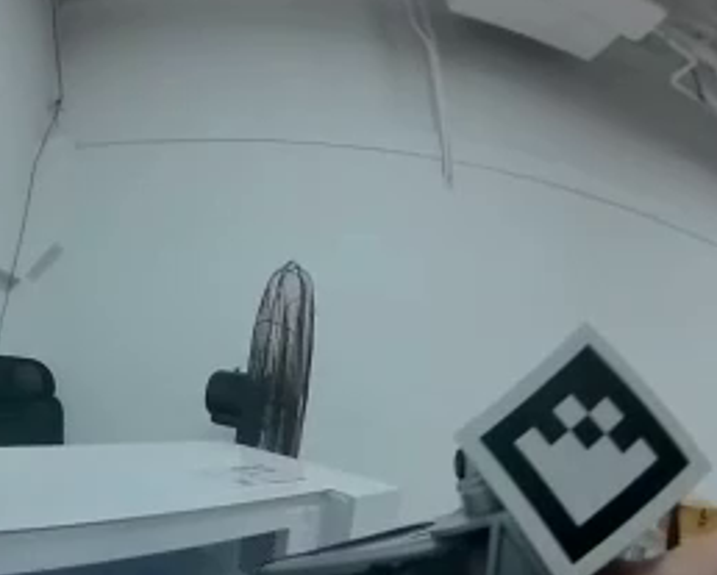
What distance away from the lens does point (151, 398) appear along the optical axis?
4.834 feet

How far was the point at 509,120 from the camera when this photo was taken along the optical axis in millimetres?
2315

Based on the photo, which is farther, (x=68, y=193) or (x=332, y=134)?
(x=332, y=134)

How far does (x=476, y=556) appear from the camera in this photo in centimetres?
14.6

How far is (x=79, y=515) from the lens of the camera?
0.621ft

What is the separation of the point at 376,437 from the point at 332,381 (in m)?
0.303

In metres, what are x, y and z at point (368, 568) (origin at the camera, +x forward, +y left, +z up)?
(0.152, -0.012, -0.109)

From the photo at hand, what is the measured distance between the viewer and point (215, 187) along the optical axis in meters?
1.747

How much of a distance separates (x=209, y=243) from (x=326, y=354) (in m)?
0.655

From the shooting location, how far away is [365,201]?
6.379 feet

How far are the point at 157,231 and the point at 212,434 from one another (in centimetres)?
87.2

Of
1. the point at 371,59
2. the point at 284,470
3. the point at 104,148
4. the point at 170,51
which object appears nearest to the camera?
the point at 284,470

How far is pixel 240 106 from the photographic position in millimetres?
1868

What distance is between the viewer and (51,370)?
1.358 metres

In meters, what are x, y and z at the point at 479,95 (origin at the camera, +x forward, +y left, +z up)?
(2.284, -0.637, 0.953)

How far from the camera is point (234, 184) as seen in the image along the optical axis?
1.776 metres

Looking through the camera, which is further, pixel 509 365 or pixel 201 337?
pixel 509 365

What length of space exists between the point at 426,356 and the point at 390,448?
1.359ft

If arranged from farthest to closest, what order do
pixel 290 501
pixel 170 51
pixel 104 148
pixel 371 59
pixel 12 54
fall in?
pixel 371 59 → pixel 170 51 → pixel 104 148 → pixel 12 54 → pixel 290 501

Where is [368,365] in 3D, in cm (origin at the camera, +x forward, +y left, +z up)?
(179.6, -4.7, -31.3)

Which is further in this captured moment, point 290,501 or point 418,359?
point 418,359

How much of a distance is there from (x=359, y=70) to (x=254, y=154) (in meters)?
0.692

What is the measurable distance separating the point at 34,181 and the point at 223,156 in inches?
32.02
